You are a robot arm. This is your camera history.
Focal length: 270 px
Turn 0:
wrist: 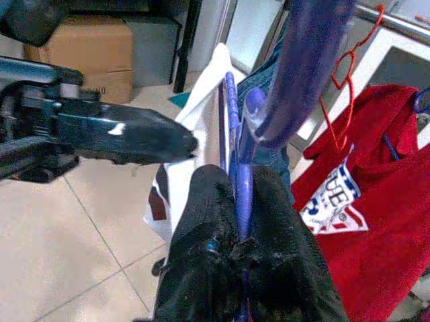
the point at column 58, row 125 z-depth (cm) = 13
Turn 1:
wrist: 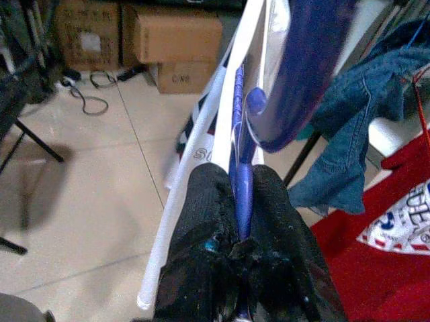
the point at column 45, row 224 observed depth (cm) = 91
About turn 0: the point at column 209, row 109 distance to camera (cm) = 16
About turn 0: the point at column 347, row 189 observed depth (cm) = 50
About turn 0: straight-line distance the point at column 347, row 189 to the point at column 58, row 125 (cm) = 50
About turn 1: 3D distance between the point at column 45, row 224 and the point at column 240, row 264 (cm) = 105
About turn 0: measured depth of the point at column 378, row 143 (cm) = 48
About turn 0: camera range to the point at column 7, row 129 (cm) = 13
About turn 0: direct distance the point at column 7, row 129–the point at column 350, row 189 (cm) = 51
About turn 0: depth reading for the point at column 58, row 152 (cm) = 14
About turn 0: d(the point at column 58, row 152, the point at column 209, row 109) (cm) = 8
